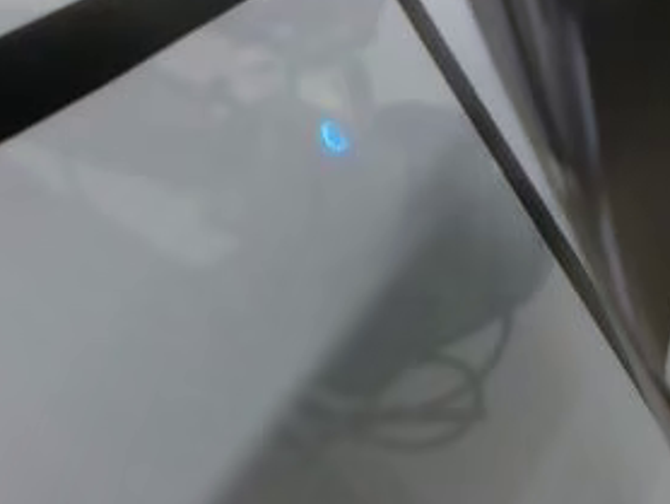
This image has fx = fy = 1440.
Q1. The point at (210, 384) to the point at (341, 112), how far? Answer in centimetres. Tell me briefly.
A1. 12.2 cm

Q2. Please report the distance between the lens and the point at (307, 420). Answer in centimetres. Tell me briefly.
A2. Around 33.9 cm.

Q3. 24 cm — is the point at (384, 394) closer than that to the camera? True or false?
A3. false

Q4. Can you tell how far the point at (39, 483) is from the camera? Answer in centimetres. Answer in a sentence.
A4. That's 26.5 cm.

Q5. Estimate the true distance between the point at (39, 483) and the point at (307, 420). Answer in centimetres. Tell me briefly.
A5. Approximately 8.7 cm.

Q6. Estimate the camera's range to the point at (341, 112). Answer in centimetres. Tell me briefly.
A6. Estimated at 41.3 cm.

